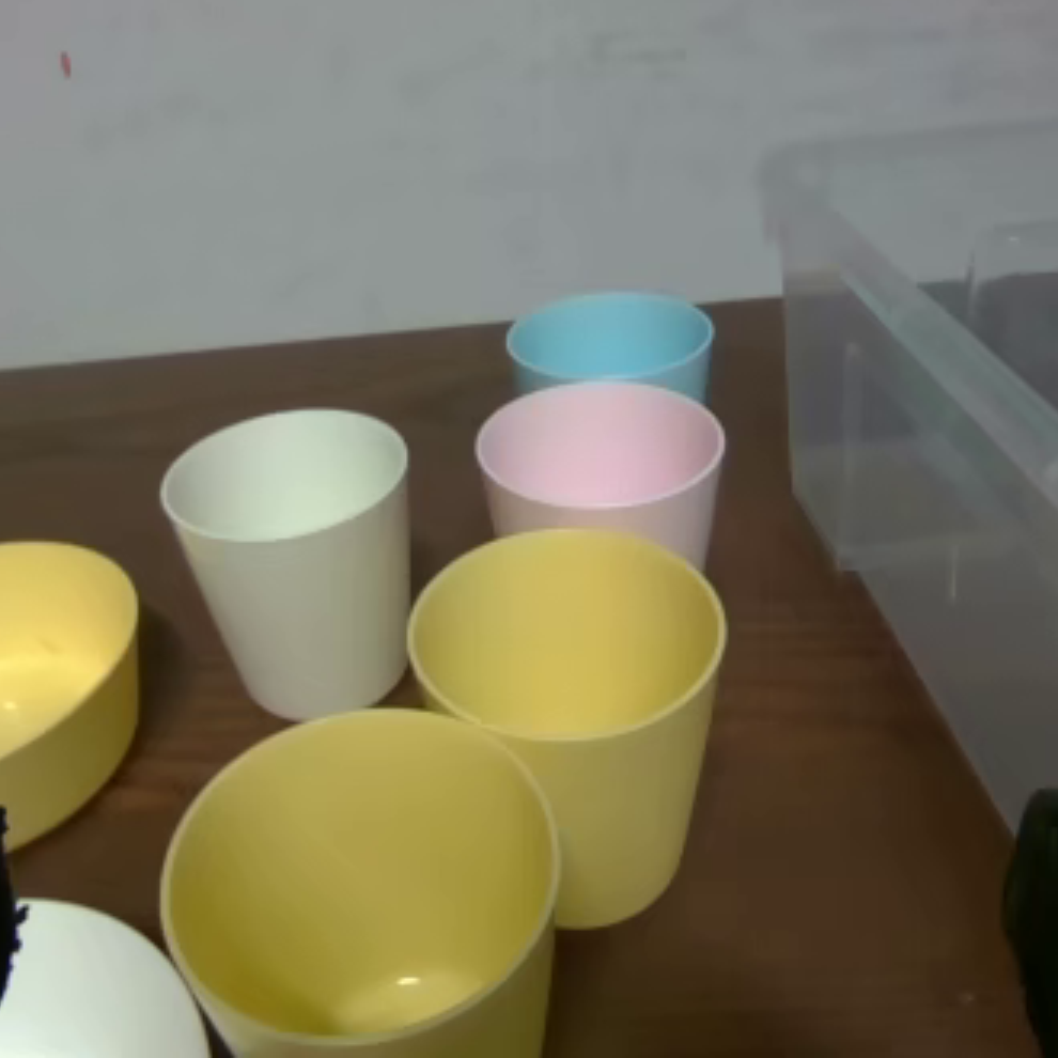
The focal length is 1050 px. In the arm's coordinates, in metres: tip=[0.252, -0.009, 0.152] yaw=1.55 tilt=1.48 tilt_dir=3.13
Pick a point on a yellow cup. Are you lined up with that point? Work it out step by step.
Yellow cup: at (569, 620)
Where the gripper would land if lowered vertically: below the image
Offset right in the image ≈ 0.016 m
Offset up in the image ≈ 0.166 m
Image right, in the arm's axes = (cos(yaw), sin(yaw)) = (cos(1.55), sin(1.55)) = (0.021, 1.000)
Image up, in the arm's axes = (-sin(yaw), cos(yaw)) = (-1.000, 0.021)
Move = offset right × image right + offset up × image up = 0.016 × (0.021, 1.000) + 0.166 × (-1.000, 0.021) = (-0.166, 0.019) m
New position = tip + move = (0.252, -0.009) + (-0.166, 0.019) = (0.086, 0.010) m
Length of the move = √((-0.166)² + 0.019²) = 0.167 m
Lined up (within 0.02 m)? 0.167 ≥ 0.02, so no
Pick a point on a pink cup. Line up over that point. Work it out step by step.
Pink cup: at (597, 450)
Where the gripper would land if lowered vertically: below the image
Offset right in the image ≈ 0.031 m
Offset up in the image ≈ 0.247 m
Image right, in the arm's axes = (cos(yaw), sin(yaw)) = (cos(1.55), sin(1.55)) = (0.021, 1.000)
Image up, in the arm's axes = (-sin(yaw), cos(yaw)) = (-1.000, 0.021)
Move = offset right × image right + offset up × image up = 0.031 × (0.021, 1.000) + 0.247 × (-1.000, 0.021) = (-0.246, 0.036) m
New position = tip + move = (0.252, -0.009) + (-0.246, 0.036) = (0.006, 0.027) m
Length of the move = √((-0.246)² + 0.036²) = 0.249 m
Lined up before moving (within 0.02 m)? 0.249 ≥ 0.02, so no
